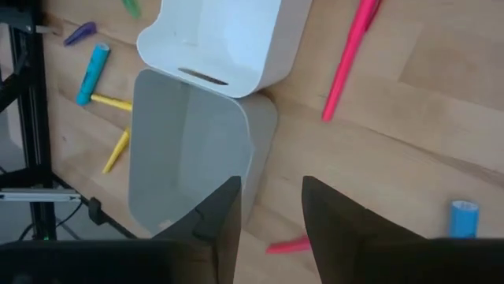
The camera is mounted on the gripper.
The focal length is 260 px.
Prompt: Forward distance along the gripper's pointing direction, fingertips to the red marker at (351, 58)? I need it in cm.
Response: 14.5

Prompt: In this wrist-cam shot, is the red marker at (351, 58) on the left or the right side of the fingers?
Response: right

